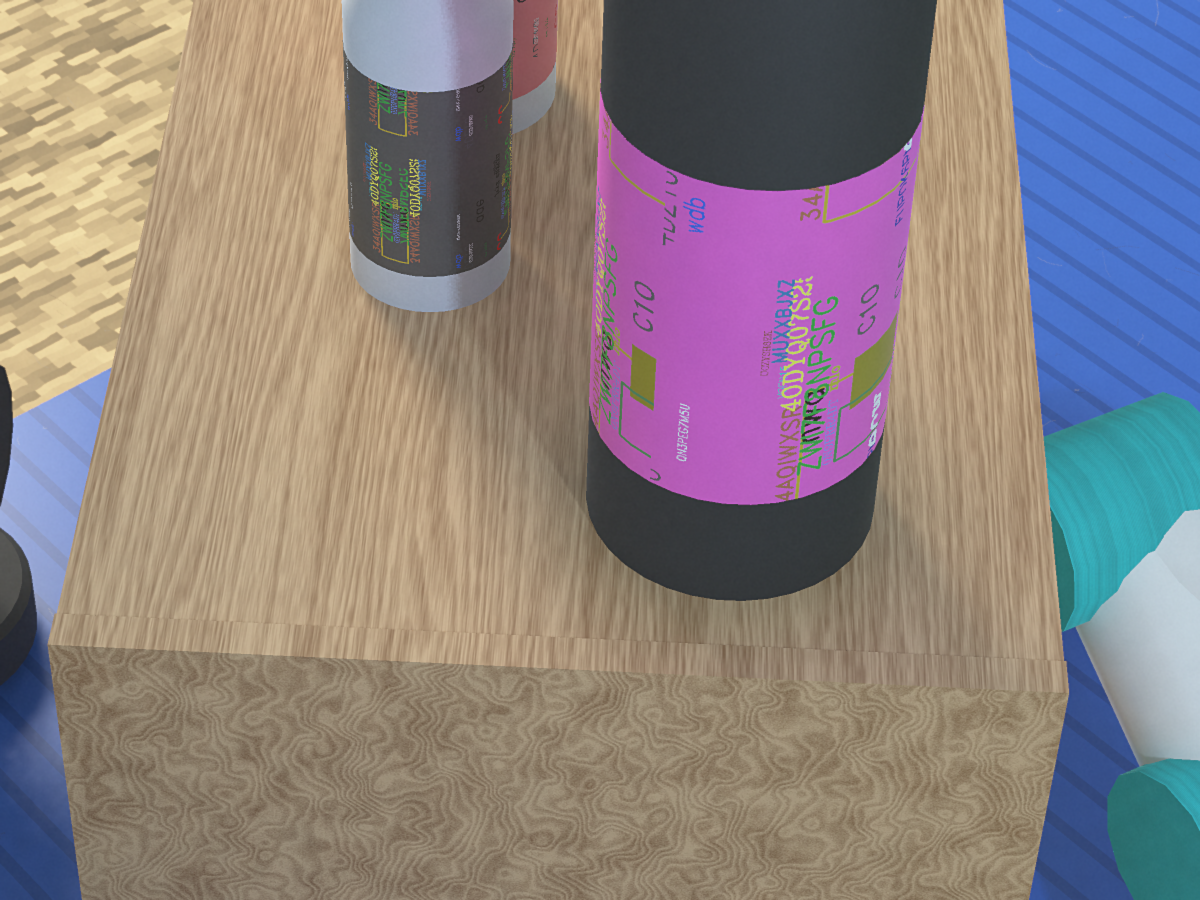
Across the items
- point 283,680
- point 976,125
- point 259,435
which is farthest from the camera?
point 976,125

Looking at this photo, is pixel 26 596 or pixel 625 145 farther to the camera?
pixel 26 596

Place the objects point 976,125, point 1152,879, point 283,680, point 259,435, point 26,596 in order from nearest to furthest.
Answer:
point 283,680, point 259,435, point 976,125, point 1152,879, point 26,596

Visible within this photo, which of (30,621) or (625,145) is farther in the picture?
(30,621)

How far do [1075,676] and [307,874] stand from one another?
597 millimetres

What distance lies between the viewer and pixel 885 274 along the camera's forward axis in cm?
87.0

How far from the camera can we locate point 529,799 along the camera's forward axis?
0.952 m

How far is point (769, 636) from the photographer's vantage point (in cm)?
92.4

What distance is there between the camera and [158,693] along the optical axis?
0.925 meters

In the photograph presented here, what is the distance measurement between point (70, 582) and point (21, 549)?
22.26 inches

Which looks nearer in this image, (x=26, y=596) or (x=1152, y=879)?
(x=1152, y=879)

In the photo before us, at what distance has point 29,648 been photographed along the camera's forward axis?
4.838 ft

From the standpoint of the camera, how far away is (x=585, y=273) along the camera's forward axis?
1.040 m

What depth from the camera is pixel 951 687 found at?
91.1 centimetres

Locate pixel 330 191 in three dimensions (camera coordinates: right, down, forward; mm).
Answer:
(-91, -87, 1067)

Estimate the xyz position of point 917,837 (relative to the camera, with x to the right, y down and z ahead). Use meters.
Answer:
(0.096, 0.117, 0.957)

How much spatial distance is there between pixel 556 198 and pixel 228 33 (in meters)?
0.148

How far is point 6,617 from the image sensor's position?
1.448 metres

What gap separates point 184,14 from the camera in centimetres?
314.8

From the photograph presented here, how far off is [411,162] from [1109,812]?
423 mm

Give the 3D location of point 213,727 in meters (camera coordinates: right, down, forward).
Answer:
(-0.114, 0.082, 0.935)

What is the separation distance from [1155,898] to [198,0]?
19.52 inches

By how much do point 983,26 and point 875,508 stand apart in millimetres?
256
